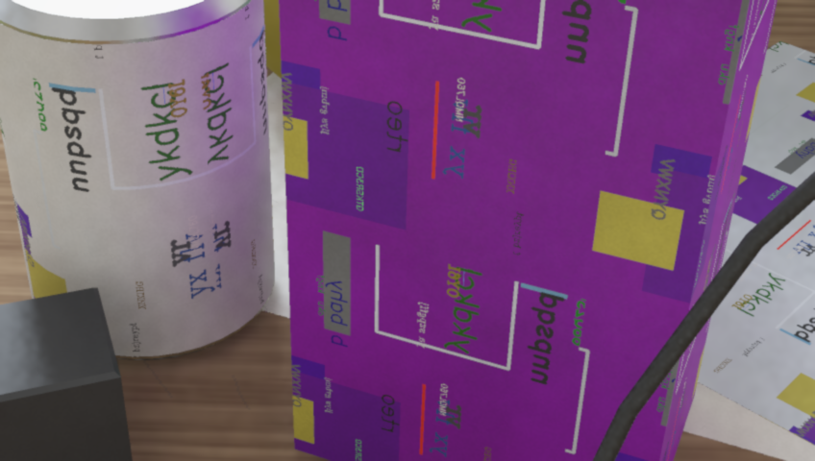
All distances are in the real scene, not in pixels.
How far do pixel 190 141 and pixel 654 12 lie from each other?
141mm

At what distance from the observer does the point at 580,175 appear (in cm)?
27.0

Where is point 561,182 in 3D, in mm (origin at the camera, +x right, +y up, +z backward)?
(32, 10, -273)

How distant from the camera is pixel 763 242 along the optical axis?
204 mm

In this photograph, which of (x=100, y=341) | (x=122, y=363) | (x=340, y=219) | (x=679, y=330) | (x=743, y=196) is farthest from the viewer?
(x=743, y=196)

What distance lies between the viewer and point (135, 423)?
360mm

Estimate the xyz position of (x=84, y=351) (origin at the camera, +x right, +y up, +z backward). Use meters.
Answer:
(-0.081, -0.030, -0.327)

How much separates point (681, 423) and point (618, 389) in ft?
0.19

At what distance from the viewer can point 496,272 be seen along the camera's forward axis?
29.2 cm

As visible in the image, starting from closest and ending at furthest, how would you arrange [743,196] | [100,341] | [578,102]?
1. [578,102]
2. [100,341]
3. [743,196]

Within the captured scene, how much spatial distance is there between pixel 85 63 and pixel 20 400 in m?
0.08

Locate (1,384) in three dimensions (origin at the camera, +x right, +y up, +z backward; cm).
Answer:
(-9.8, -3.7, -31.7)

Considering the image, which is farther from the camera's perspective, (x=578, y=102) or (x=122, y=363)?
(x=122, y=363)

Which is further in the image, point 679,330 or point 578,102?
point 578,102

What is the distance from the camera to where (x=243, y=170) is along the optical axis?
359 millimetres

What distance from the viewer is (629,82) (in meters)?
0.25

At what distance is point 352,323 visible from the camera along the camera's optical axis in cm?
31.8

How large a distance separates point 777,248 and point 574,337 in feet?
0.54

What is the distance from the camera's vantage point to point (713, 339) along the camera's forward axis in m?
0.40

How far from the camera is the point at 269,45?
0.48 meters

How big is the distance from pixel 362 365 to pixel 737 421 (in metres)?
0.11

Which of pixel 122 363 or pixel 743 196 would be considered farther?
pixel 743 196

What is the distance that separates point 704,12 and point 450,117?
0.06 meters
